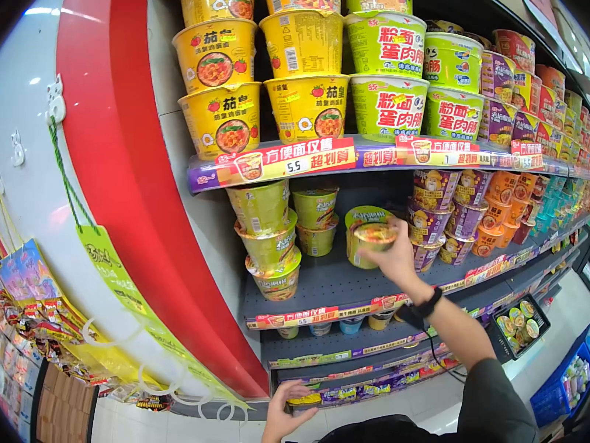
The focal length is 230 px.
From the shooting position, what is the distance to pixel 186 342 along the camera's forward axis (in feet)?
1.371

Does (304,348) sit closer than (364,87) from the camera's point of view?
No

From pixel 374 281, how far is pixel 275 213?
1.099ft

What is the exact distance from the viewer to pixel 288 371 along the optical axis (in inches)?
32.57

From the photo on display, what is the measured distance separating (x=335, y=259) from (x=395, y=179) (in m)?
0.821

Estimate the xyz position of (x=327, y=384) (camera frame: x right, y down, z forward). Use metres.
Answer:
(0.160, 0.810, 0.905)

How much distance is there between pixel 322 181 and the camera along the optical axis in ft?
2.038

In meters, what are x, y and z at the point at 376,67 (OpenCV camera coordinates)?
(0.121, -0.232, 0.265)

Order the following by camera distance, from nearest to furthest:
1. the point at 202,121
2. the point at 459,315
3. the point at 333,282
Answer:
the point at 202,121
the point at 459,315
the point at 333,282

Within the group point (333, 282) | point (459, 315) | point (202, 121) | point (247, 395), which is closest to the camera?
point (202, 121)

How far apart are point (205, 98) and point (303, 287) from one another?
49.8 centimetres

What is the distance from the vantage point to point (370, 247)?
454 millimetres

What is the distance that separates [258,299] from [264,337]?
319 millimetres

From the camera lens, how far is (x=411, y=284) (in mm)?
391

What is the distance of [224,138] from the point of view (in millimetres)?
295

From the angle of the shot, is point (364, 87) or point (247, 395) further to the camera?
point (247, 395)

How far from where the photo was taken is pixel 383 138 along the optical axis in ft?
1.050

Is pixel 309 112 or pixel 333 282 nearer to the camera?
pixel 309 112

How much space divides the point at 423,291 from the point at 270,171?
34.9 cm

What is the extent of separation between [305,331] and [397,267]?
0.490 m

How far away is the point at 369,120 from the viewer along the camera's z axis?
1.051ft

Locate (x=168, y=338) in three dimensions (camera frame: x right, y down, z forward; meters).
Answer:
(-0.240, 0.218, 0.335)

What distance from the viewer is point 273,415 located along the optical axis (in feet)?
1.108
